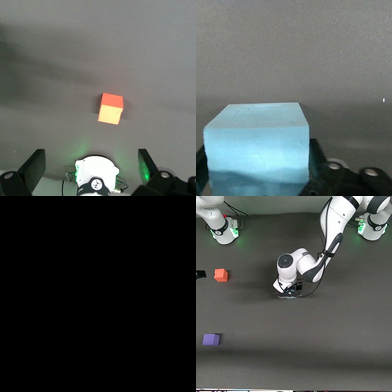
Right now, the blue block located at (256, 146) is 5.4 cm from the gripper tips.
